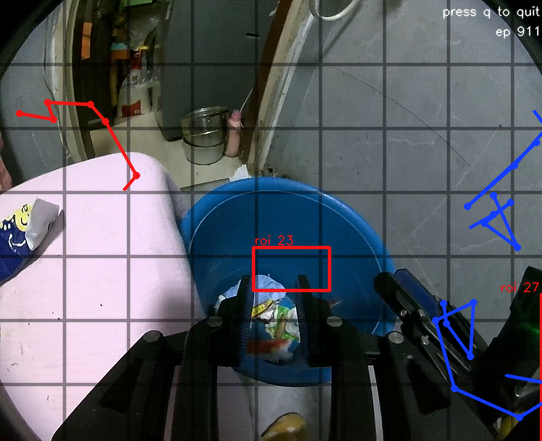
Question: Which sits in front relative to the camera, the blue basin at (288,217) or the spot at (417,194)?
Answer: The blue basin at (288,217).

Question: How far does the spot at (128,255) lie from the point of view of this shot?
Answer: 9.8 centimeters.

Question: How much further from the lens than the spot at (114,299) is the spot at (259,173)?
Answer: 84.3 centimeters.

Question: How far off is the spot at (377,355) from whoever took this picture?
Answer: 5.8 centimeters.

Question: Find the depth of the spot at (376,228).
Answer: 58.1 centimeters.

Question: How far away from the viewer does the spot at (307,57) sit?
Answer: 52.9 centimeters.

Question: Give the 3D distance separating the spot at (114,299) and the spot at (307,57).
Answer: 79.7 centimeters.

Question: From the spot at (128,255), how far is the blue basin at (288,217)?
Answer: 24.7 centimeters.

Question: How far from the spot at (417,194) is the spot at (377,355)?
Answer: 52.6 centimeters.

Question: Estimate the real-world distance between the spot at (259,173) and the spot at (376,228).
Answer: 56.7 centimeters.

